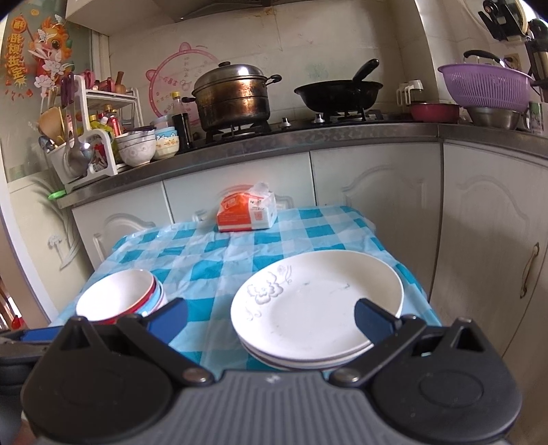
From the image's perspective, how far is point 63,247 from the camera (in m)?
0.708

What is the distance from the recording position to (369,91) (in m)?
0.679

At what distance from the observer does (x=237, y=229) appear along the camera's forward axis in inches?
23.40

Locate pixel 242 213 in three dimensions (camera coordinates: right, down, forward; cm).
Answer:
(-7.0, -6.0, 57.6)

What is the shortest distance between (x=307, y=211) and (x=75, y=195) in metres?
0.743

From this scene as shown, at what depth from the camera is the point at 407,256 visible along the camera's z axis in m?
0.751

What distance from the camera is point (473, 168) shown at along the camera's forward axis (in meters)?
0.481

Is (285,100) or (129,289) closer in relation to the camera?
(129,289)

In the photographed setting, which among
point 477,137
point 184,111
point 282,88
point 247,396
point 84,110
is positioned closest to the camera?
point 247,396

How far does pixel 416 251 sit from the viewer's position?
0.744 metres

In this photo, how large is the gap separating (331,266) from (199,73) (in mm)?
1106

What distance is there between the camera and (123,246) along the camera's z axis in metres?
0.593

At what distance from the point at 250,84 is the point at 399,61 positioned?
0.813m

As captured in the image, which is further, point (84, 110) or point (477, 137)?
point (84, 110)

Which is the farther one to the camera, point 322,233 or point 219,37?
point 219,37

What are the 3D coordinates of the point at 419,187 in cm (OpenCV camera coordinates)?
(43.2, -15.5, 65.9)

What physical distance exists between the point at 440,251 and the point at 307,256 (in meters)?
0.634

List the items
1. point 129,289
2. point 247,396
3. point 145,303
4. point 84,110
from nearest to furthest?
point 247,396 < point 145,303 < point 129,289 < point 84,110

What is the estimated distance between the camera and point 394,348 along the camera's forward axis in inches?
2.56

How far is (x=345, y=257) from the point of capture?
323 millimetres

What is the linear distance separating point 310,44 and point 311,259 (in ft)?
3.570

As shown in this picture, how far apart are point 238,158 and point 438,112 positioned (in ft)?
2.243

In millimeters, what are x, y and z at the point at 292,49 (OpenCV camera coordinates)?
(85, -861, 923)
